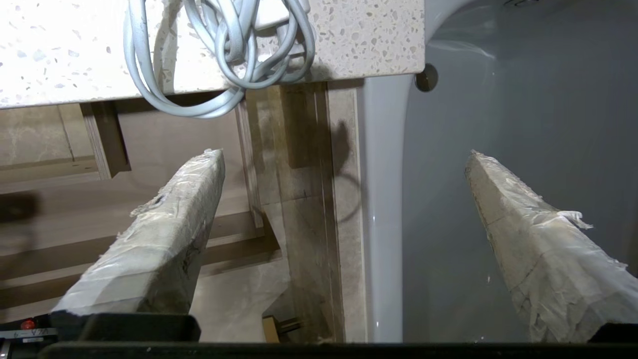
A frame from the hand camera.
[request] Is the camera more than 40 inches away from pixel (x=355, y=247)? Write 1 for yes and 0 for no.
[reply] 0
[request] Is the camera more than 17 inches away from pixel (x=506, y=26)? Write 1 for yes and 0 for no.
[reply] 1
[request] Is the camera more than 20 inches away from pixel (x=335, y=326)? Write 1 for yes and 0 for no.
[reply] 1
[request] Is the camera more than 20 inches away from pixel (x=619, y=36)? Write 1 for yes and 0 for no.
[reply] 1
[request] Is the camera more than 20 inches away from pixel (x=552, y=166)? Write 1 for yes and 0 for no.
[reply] 1
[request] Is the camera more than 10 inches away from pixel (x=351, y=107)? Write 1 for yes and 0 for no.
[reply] 1
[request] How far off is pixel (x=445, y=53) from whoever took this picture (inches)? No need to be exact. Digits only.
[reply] 34
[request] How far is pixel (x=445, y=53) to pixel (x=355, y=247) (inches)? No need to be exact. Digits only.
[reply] 24
